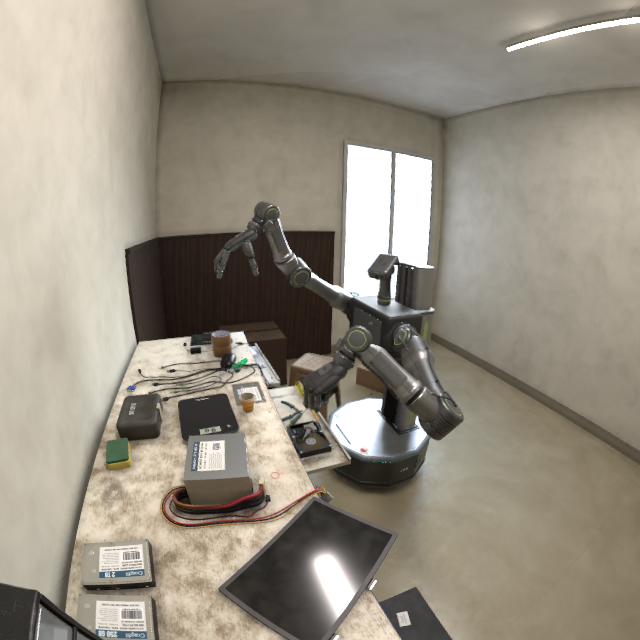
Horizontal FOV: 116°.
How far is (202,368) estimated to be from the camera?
120.9cm

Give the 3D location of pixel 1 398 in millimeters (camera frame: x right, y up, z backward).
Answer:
(-537, -132, -326)

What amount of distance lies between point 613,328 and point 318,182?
269.6 centimetres

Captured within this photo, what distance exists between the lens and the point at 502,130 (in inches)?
86.24

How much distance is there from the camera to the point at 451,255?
10.358 feet

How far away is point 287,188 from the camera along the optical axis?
257.0 cm

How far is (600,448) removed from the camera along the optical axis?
1.522m

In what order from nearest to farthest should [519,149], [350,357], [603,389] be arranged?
[350,357] → [603,389] → [519,149]

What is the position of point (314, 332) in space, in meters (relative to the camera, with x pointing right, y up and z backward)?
(-0.053, -0.121, -3.064)

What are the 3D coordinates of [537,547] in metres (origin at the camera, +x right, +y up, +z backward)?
(1.047, -1.095, -0.979)

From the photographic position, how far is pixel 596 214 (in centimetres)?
157.0

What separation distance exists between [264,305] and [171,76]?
86.50 inches

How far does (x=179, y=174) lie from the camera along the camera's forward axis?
7.247 ft

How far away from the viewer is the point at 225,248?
41.38 inches

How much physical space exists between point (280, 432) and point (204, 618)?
56.0cm

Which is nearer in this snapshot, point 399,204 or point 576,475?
point 576,475

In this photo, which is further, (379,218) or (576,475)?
(379,218)

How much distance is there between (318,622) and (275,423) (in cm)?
59.8

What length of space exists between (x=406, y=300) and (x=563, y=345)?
1.647 meters

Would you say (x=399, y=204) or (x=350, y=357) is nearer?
(x=350, y=357)

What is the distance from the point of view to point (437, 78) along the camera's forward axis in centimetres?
189.6

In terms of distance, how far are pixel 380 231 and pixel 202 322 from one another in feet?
6.220

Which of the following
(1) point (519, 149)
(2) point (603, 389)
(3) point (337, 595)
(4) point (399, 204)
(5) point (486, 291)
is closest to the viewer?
(3) point (337, 595)
